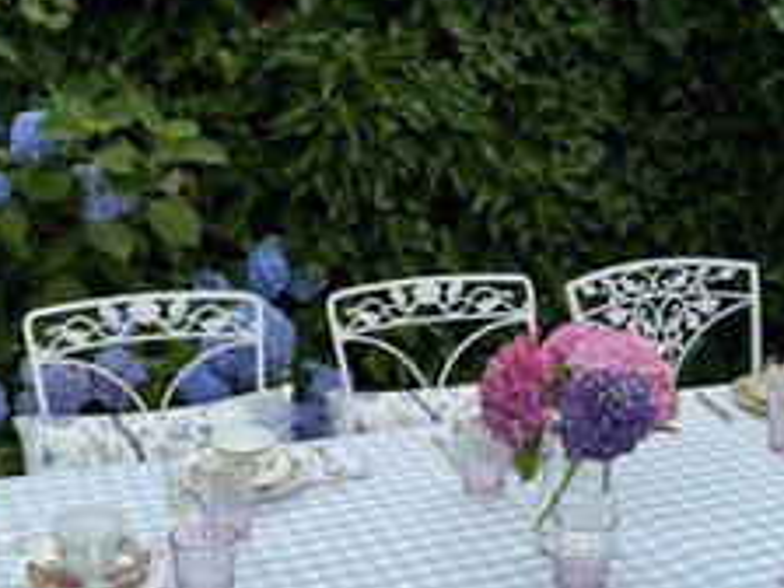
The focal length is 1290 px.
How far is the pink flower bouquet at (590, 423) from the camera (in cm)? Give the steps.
Edges: (508, 454), (655, 343)
True size ≈ 22.8 cm
Size in pixels = √((655 - 508)² + (454 - 343)²) = 184 px
Depth = focal length × true size / size in pixels = 1290 × 22.8 / 184 = 159.8 cm
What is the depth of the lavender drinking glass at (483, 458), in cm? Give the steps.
Edges: (466, 416), (494, 499)
True size ≈ 13.0 cm
Size in pixels = √((494 - 466)² + (499 - 416)²) = 88 px
Depth = focal length × true size / size in pixels = 1290 × 13.0 / 88 = 190.6 cm
